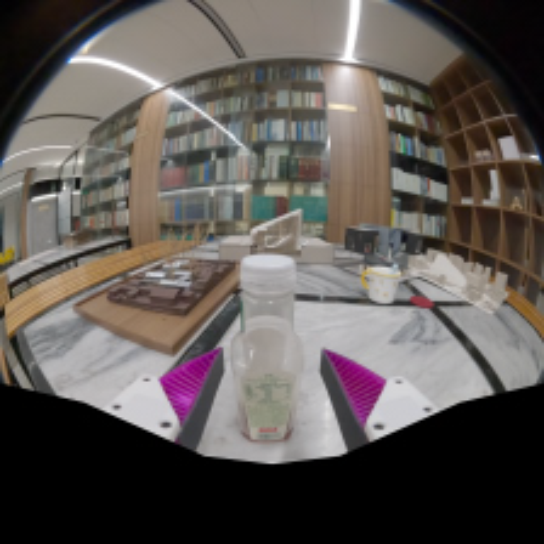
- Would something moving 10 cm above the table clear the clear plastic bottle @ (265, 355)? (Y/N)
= N.
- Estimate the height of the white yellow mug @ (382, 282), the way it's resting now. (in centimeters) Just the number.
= 9.2
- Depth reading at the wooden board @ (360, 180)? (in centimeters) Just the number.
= 211.8
